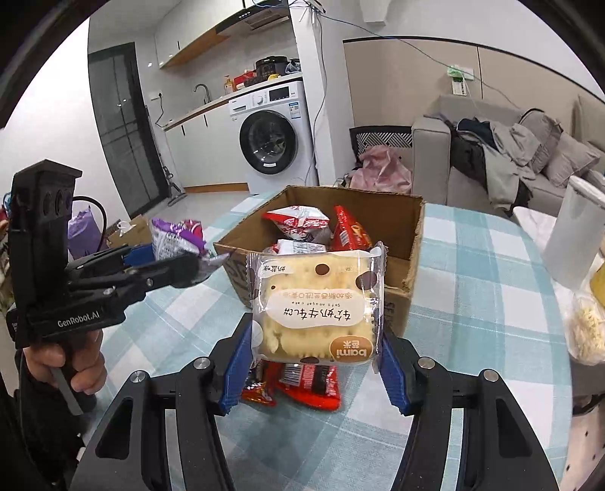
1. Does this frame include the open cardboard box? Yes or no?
yes
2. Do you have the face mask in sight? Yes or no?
no
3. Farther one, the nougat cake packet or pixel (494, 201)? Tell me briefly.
pixel (494, 201)
